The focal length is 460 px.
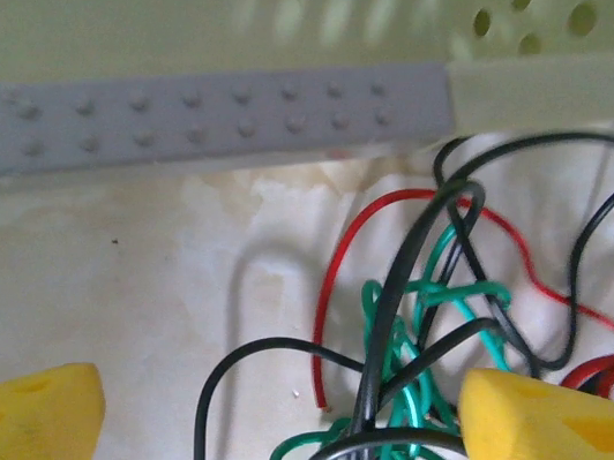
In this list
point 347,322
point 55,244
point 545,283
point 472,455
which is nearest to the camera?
point 472,455

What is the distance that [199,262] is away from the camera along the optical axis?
0.452 feet

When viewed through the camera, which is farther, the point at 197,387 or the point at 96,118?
the point at 197,387

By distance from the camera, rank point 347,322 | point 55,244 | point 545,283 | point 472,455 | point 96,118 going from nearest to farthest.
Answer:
point 96,118 → point 472,455 → point 55,244 → point 347,322 → point 545,283

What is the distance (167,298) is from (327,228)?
55 millimetres

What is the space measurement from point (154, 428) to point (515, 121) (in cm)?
12.4

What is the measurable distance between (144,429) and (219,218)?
2.62 inches

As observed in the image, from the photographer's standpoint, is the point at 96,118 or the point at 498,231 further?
the point at 498,231

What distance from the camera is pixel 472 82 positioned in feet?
0.218

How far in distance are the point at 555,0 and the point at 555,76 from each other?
0.060 meters

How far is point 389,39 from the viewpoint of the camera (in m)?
0.153

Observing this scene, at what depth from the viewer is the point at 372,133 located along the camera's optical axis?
62mm

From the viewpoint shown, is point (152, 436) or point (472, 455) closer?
point (472, 455)

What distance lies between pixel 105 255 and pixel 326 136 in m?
0.095

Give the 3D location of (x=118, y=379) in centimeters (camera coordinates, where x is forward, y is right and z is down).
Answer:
(13.0, -5.5, 4.4)

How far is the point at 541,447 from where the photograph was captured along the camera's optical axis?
0.227 feet

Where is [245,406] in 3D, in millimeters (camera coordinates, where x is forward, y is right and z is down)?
(140, -19, 55)

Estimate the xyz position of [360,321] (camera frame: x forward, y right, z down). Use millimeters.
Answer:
(152, 18, 30)

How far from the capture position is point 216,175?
0.459ft

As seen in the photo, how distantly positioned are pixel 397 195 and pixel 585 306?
0.088 metres

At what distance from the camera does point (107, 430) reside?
129 millimetres

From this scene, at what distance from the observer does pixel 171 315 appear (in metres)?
0.135

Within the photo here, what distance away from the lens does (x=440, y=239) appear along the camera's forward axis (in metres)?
0.156
